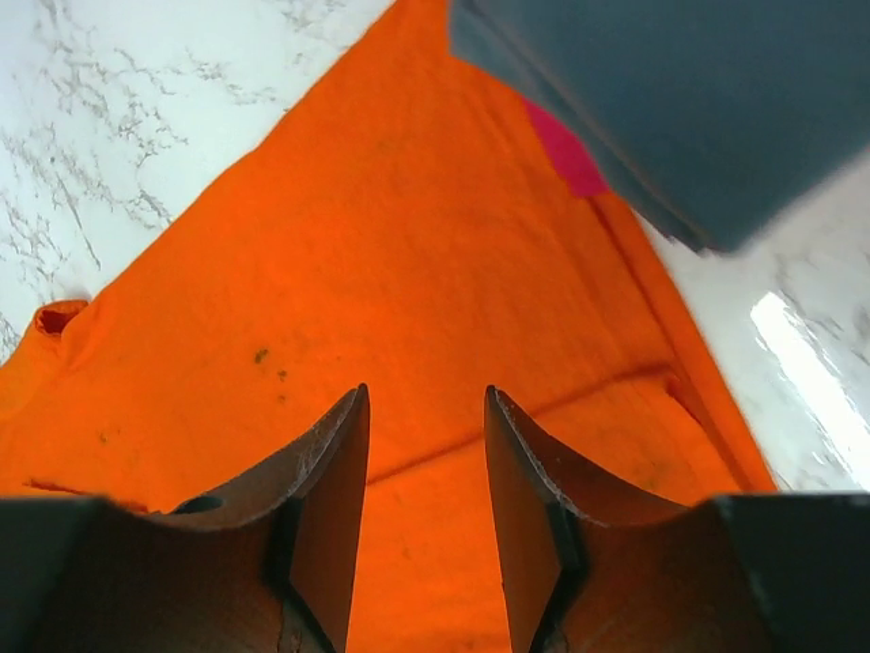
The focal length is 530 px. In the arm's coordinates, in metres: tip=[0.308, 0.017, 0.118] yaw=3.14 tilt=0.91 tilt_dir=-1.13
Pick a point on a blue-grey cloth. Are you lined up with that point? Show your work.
Blue-grey cloth: at (711, 109)
Where the gripper would land if it went straight down: (538, 359)
Error right in the image ≈ 0.070 m
Error up in the image ≈ 0.070 m
Image right, in the arm's axes = (cos(yaw), sin(yaw)) = (cos(3.14), sin(3.14)) = (-1.000, 0.002)
Image up, in the arm's axes = (-sin(yaw), cos(yaw)) = (-0.002, -1.000)
Move = error right × image right + error up × image up = 0.070 × (-1.000, 0.002) + 0.070 × (-0.002, -1.000) = (-0.070, -0.070) m
New position = tip + move = (0.308, 0.017) + (-0.070, -0.070) = (0.238, -0.053) m
Length of the move = √((-0.070)² + (-0.070)²) = 0.099 m
Lined up (within 0.02 m)? 0.099 ≥ 0.02, so no
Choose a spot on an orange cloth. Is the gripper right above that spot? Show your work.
Orange cloth: at (400, 245)
Where the gripper would land if it went straight down: (538, 359)
Error right in the image ≈ -0.070 m
Error up in the image ≈ 0.054 m
Image right, in the arm's axes = (cos(yaw), sin(yaw)) = (cos(3.14), sin(3.14)) = (-1.000, 0.002)
Image up, in the arm's axes = (-sin(yaw), cos(yaw)) = (-0.002, -1.000)
Move = error right × image right + error up × image up = -0.070 × (-1.000, 0.002) + 0.054 × (-0.002, -1.000) = (0.070, -0.054) m
New position = tip + move = (0.308, 0.017) + (0.070, -0.054) = (0.378, -0.037) m
Length of the move = √(0.070² + (-0.054)²) = 0.088 m
Lined up (within 0.02 m)? 0.088 ≥ 0.02, so no
